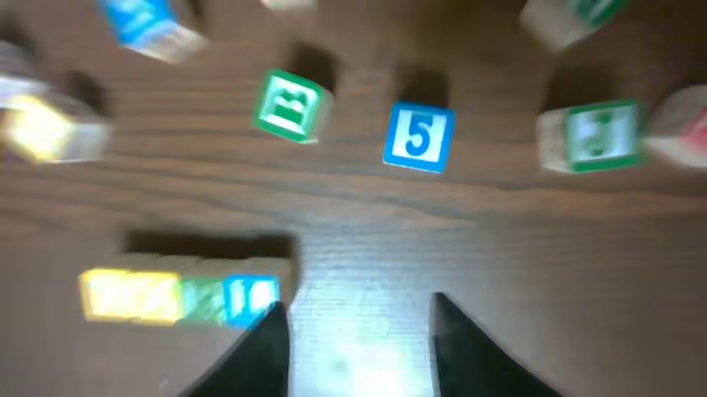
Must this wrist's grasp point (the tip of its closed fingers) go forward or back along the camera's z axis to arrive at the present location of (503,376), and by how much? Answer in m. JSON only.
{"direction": "back", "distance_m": 0.038}

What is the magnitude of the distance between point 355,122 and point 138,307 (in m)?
0.17

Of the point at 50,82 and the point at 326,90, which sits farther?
the point at 50,82

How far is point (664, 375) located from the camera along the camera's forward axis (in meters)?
0.21

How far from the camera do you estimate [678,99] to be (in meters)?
0.18

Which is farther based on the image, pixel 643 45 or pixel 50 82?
pixel 50 82

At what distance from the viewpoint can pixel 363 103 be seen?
20.4 centimetres

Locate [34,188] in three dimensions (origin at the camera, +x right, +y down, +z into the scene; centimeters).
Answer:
(-21.7, -0.6, 24.4)

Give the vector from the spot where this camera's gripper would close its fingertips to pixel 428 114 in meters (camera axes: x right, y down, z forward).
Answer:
(0.037, -0.074, 0.076)

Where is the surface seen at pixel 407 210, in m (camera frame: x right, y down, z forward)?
(0.033, 0.008, 0.211)

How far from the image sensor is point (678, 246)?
194 millimetres

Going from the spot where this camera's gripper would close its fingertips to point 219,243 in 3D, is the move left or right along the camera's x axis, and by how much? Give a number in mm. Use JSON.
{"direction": "left", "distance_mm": 84}

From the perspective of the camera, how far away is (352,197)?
8.42 inches

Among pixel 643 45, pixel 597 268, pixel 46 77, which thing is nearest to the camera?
pixel 643 45

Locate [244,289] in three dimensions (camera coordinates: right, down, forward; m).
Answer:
(-0.059, 0.052, 0.200)

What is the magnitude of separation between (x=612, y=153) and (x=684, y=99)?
52mm

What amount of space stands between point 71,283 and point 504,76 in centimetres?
31.5

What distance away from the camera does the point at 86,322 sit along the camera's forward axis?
257mm

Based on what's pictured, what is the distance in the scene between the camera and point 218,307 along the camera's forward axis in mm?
204

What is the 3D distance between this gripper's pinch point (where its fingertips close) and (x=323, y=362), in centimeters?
16.0

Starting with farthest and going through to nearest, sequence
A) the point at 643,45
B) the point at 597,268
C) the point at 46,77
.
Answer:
1. the point at 46,77
2. the point at 597,268
3. the point at 643,45

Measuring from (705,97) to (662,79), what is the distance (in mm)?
24

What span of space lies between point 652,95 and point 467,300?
0.15 m

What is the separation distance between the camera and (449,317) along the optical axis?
7.8cm

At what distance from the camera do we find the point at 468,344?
0.07m

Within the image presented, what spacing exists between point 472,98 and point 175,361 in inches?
10.32

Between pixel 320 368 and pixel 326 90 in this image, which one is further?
pixel 320 368
